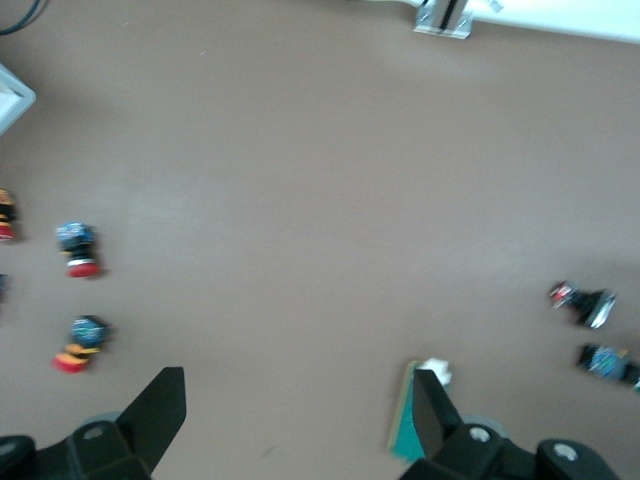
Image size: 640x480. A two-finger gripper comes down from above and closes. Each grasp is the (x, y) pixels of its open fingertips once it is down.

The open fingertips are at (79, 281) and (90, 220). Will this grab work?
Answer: Yes

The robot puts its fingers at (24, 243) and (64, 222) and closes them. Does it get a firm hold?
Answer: No

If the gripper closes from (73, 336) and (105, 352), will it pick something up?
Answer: Yes

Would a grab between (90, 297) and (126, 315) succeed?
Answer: No

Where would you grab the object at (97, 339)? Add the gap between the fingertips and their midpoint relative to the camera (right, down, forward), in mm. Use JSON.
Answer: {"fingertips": [[82, 374], [94, 311]], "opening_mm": 89, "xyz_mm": [-337, 142, 551]}

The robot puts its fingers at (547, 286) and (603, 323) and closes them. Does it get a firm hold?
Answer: Yes

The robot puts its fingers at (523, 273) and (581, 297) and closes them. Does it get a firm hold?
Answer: No

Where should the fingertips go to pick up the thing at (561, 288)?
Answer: [[586, 286], [588, 329]]

